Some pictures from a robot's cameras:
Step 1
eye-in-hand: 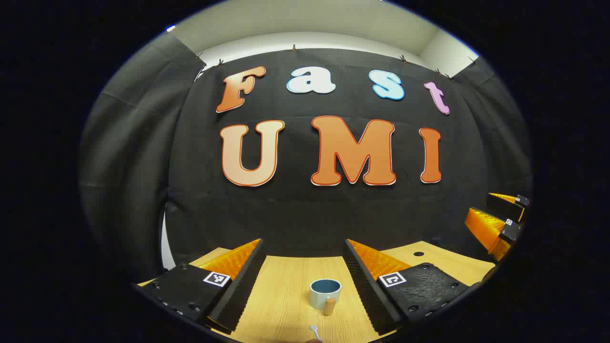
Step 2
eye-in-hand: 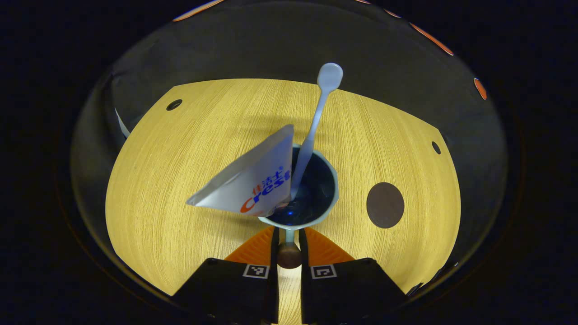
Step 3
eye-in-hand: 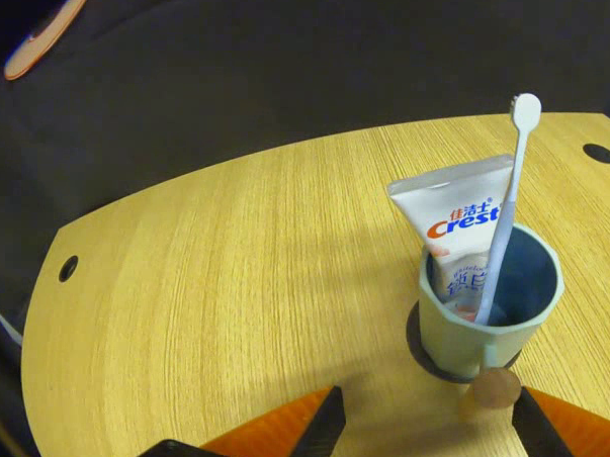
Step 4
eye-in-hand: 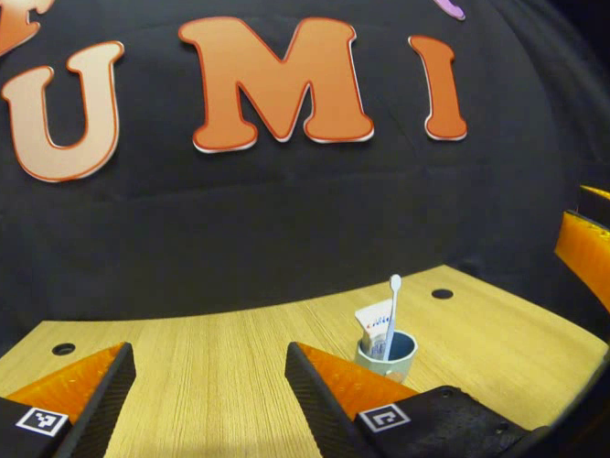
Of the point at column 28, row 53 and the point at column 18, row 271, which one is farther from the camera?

The point at column 18, row 271

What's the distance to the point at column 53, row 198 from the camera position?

Around 41.7 cm

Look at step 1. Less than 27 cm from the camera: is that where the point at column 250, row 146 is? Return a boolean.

False

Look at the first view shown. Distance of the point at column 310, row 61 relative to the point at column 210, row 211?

Around 110.7 cm

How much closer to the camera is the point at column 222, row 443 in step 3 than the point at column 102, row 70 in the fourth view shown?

29.3 cm

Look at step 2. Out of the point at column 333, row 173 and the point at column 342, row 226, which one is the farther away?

The point at column 342, row 226

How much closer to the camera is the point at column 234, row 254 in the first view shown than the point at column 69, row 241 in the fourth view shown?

35.8 cm

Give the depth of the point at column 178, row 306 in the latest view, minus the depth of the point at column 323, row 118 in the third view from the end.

30.9 cm

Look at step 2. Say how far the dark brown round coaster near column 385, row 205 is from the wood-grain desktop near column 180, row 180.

Around 34.3 cm

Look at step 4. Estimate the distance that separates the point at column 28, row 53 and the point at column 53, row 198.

Around 39.3 cm

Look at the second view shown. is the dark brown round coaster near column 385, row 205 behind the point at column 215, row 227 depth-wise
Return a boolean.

True

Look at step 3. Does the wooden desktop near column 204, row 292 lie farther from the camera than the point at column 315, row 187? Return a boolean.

False

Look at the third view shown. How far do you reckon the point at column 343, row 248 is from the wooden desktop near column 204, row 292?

Around 14.4 cm

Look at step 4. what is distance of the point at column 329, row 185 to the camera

Around 58.9 cm

